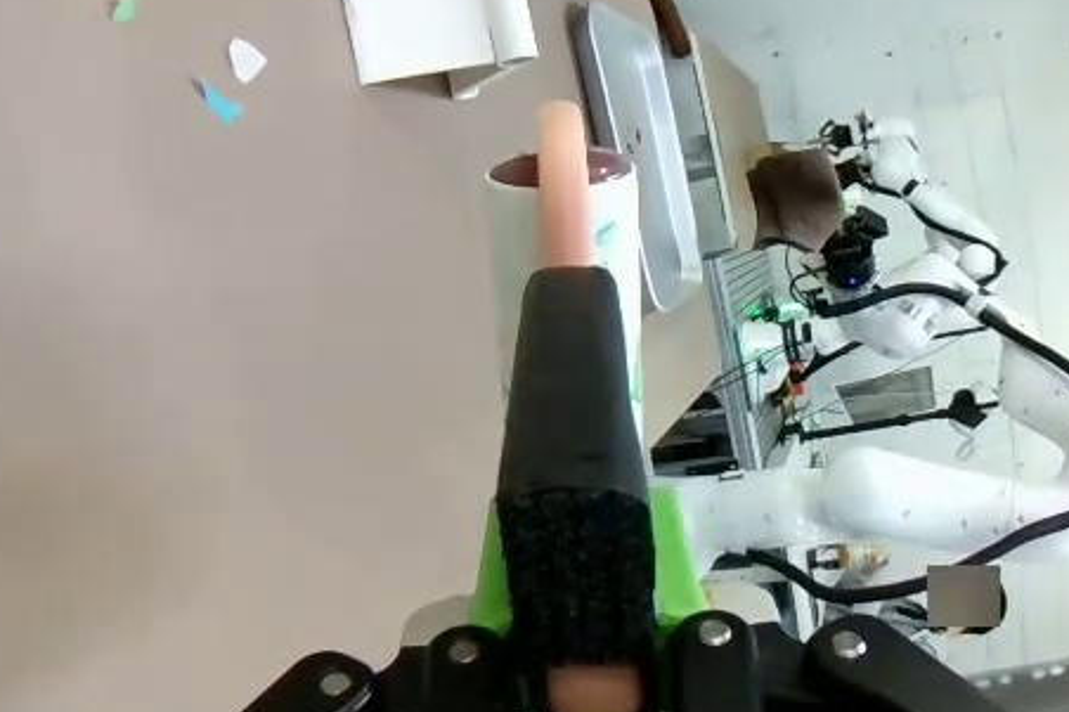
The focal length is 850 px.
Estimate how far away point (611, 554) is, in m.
0.103
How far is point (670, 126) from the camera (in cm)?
116.4
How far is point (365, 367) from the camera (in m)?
0.461
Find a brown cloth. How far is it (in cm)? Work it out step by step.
Position in the image: (793, 185)
Endpoints: (790, 152), (801, 249)
Span in the image = sqrt((801 - 790)^2 + (249 - 152)^2) = 98 px
Real span: about 13.0 cm
Distance = focal length * real span / span in the image = 850 * 13.0 / 98 = 112.8 cm
